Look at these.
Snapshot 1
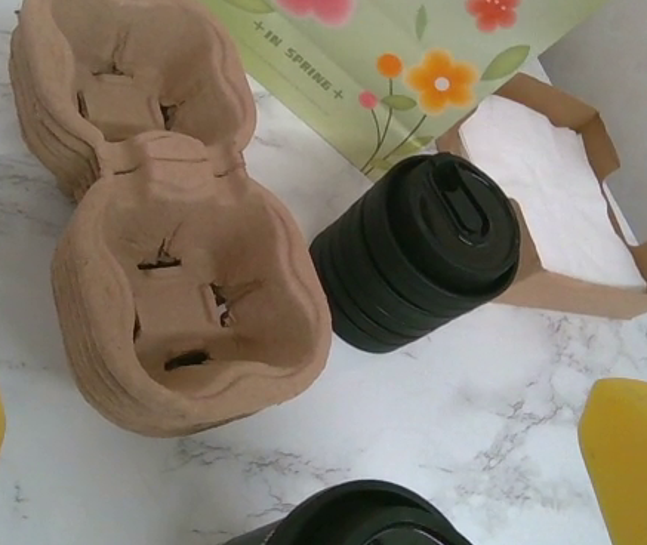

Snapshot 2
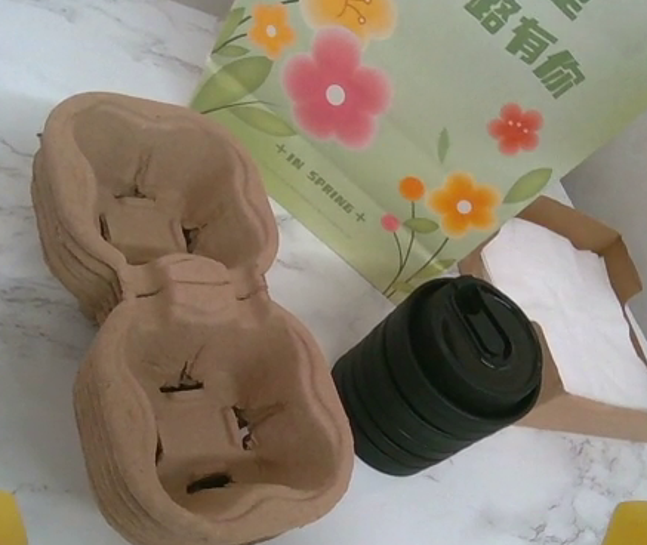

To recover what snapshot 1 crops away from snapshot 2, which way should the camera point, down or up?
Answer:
up
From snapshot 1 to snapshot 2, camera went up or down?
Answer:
up
